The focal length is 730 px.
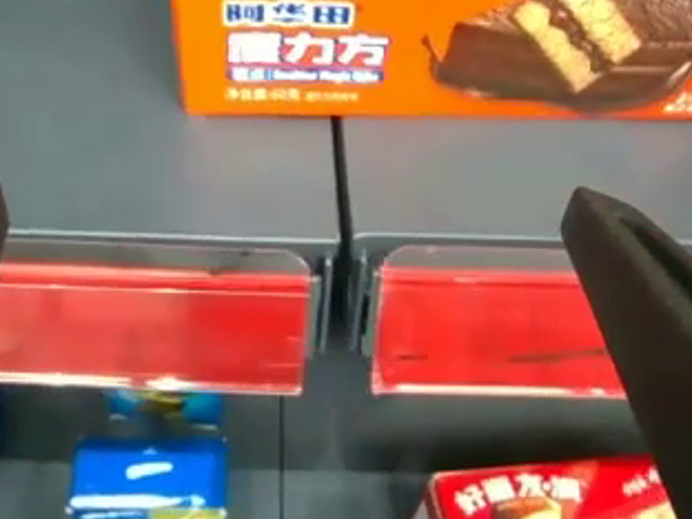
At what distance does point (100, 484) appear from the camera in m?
0.451

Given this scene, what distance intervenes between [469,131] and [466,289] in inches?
2.45

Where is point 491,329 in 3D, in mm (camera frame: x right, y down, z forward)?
(41, 20, 223)

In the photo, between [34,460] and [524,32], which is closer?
[524,32]

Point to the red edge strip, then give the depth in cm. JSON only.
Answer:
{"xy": [497, 324], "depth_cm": 22.2}

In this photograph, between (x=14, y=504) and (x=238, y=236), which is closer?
(x=238, y=236)

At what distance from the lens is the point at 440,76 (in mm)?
239

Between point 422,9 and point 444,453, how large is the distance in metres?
0.478

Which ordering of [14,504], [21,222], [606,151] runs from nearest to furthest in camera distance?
[21,222] < [606,151] < [14,504]

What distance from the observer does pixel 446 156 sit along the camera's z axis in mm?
242

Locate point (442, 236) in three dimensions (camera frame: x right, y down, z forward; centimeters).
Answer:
(2.7, -0.7, 22.2)

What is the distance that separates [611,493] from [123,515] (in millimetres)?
319

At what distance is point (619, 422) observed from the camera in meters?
0.662

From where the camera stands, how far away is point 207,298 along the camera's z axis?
8.25 inches

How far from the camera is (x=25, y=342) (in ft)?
0.707

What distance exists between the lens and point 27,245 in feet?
0.673

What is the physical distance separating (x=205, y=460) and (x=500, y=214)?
307 mm

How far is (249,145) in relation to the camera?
0.781 feet
